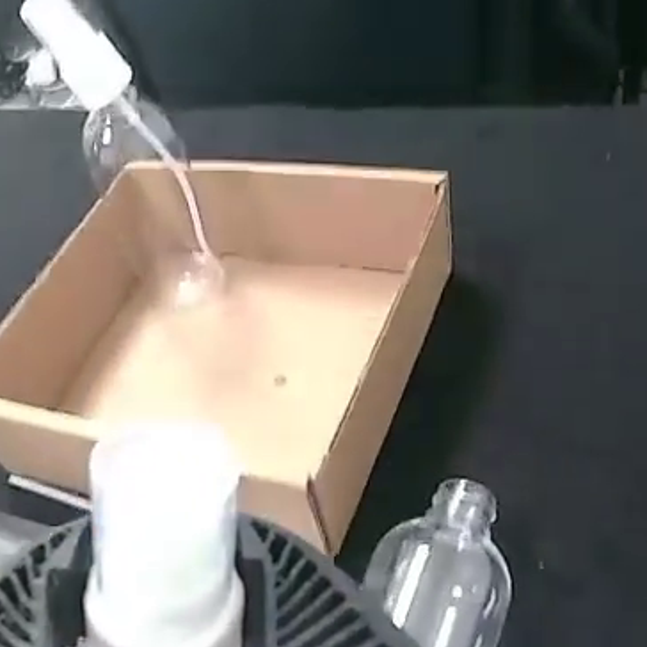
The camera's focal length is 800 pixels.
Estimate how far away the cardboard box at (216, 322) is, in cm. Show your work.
Actual size ≈ 14.7 cm
Edge pixels: (38, 279), (411, 369)
Size in the image = √((411 − 38)² + (369 − 279)²) = 384 px
Distance from the camera = focal length × actual size ÷ size in the image = 800 × 14.7 ÷ 384 = 30.6 cm
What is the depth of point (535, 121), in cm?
35.8
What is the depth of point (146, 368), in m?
0.34
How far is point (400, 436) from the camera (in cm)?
28.5
